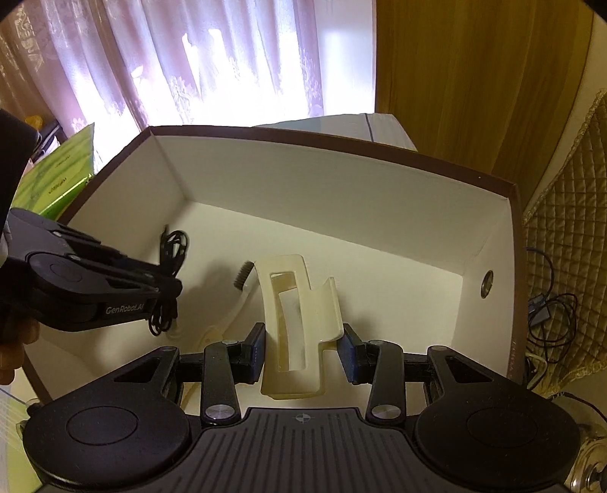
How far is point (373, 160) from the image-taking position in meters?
0.18

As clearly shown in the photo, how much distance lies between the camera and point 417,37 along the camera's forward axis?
11.80 inches

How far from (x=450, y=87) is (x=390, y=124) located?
0.14 metres

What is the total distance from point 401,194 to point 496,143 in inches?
18.58

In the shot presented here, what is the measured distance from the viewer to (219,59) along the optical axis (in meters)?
0.96

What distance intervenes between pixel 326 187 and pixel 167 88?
123.2cm

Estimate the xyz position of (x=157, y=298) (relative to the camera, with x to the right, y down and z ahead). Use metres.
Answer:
(-0.090, 0.023, 0.159)

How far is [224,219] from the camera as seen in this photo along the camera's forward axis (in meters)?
0.31

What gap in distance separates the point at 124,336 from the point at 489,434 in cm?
30.3

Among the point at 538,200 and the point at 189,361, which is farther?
the point at 538,200

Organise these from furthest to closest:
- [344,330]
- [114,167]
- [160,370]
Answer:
[114,167], [344,330], [160,370]

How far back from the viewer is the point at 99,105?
3.088 feet

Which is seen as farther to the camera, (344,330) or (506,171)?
(506,171)

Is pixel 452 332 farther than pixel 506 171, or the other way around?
pixel 506 171

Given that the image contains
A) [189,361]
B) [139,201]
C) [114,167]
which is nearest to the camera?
[189,361]

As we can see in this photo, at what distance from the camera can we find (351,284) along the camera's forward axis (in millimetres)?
250

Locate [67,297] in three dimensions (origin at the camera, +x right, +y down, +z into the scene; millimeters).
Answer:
(-103, 16, 92)

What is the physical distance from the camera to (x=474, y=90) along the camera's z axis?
36.4 centimetres

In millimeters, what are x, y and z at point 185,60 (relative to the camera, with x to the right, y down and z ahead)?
(-509, -881, 928)

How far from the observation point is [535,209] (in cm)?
49.4

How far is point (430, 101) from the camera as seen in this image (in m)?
0.39

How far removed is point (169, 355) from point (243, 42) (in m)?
1.27

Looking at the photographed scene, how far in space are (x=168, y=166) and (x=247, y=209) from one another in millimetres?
112
